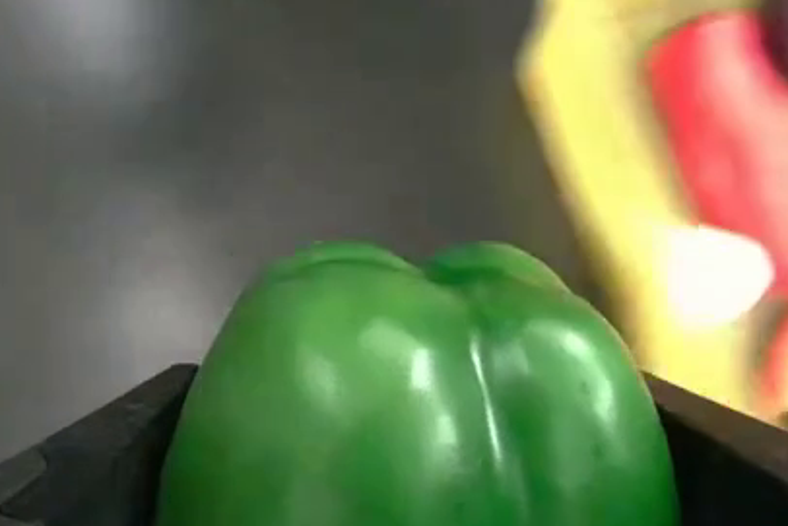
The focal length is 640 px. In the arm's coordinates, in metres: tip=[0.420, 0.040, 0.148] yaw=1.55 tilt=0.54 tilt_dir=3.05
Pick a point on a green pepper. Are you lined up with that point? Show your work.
Green pepper: at (420, 490)
Spot straight below the gripper: (416, 397)
Gap right in the image ≈ -0.005 m
Gap up in the image ≈ -0.010 m
Image right, in the arm's axes = (cos(yaw), sin(yaw)) = (cos(1.55), sin(1.55)) = (0.021, 1.000)
Image up, in the arm's axes = (-sin(yaw), cos(yaw)) = (-1.000, 0.021)
Move = gap right × image right + gap up × image up = -0.005 × (0.021, 1.000) + (-0.010) × (-1.000, 0.021) = (0.010, -0.005) m
Goal = tip + move = (0.420, 0.040) + (0.010, -0.005) = (0.430, 0.035) m
Distance to move = √(0.010² + (-0.005)²) = 0.011 m
Lined up (within 0.02 m)? 0.011 < 0.02, so yes
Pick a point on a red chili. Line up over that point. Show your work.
Red chili: at (759, 191)
Spot straight below the gripper: (416, 397)
Gap right in the image ≈ 0.160 m
Gap up in the image ≈ 0.084 m
Image right, in the arm's axes = (cos(yaw), sin(yaw)) = (cos(1.55), sin(1.55)) = (0.021, 1.000)
Image up, in the arm's axes = (-sin(yaw), cos(yaw)) = (-1.000, 0.021)
Move = gap right × image right + gap up × image up = 0.160 × (0.021, 1.000) + 0.084 × (-1.000, 0.021) = (-0.081, 0.162) m
Goal = tip + move = (0.420, 0.040) + (-0.081, 0.162) = (0.339, 0.202) m
Distance to move = √((-0.081)² + 0.162²) = 0.181 m
Lined up before moving (within 0.02 m)? 0.181 ≥ 0.02, so no
